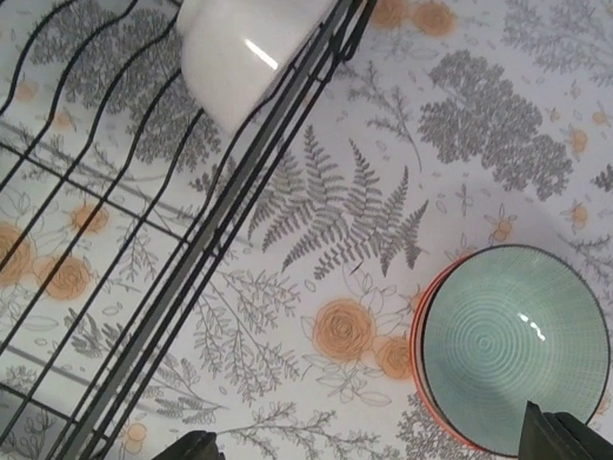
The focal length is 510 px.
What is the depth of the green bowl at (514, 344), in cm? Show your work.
Actual size ≈ 10.7 cm
Edges: (429, 387), (598, 304)
Size in pixels = √((598 − 429)² + (387 − 304)²) = 188 px
Distance = focal length × actual size ÷ size in pixels = 510 × 10.7 ÷ 188 = 29.0 cm
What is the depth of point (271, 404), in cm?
31.4
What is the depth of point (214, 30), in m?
0.235
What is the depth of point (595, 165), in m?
0.377
